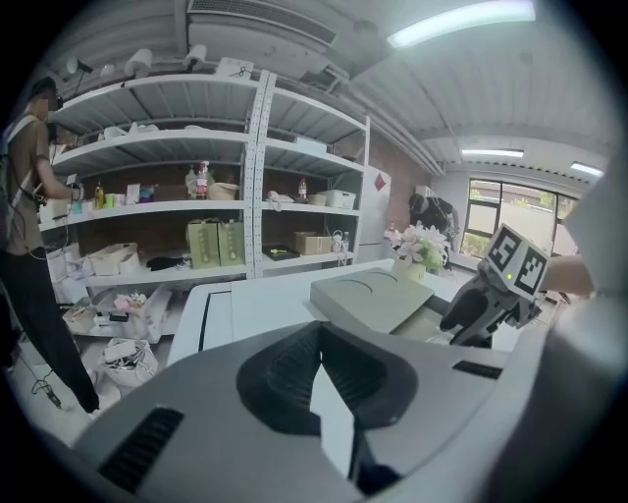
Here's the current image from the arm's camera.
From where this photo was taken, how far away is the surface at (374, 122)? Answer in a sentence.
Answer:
I'd estimate 67.3 in.
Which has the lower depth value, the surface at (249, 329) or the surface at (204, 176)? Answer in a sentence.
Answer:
The surface at (249, 329) is closer to the camera.
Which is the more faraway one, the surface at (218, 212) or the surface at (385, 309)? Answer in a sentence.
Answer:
The surface at (218, 212) lies farther out.
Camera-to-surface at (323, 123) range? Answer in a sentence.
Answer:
It's about 45.0 in away.
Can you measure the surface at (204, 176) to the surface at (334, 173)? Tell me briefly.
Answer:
About 48.8 in, straight-line.
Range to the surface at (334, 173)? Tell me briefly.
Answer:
59.2 in, roughly.
